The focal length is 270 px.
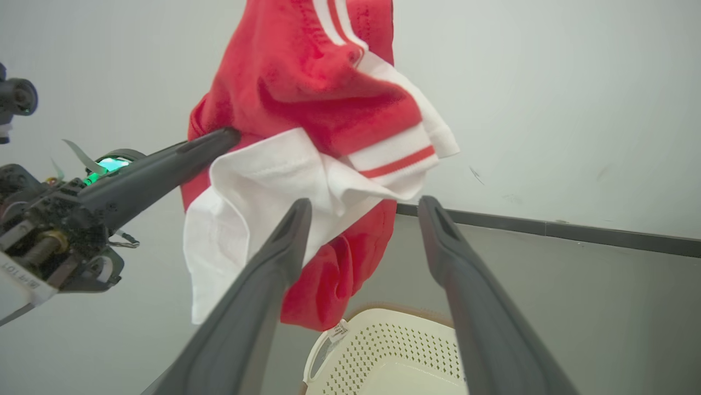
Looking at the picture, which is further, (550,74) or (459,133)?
(459,133)

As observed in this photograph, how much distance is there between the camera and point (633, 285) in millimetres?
582

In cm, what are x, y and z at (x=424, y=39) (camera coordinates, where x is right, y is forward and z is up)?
(17.9, 64.7, 42.7)

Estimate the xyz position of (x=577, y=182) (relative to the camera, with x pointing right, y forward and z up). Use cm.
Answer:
(52.9, 61.9, 8.1)

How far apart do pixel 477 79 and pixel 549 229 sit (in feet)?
1.430

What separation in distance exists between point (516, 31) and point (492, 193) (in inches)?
15.31

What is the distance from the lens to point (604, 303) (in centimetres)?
57.2

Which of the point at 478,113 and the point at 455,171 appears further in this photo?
the point at 455,171

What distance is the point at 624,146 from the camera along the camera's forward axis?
20.77 inches

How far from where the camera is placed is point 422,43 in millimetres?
653

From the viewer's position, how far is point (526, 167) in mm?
668

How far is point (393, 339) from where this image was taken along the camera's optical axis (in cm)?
54.6

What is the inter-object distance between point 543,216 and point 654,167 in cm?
24.2

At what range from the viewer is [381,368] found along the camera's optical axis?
565 mm

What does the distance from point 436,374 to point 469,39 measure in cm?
70.7

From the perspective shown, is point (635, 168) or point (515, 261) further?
point (515, 261)

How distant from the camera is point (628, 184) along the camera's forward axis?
55.7cm
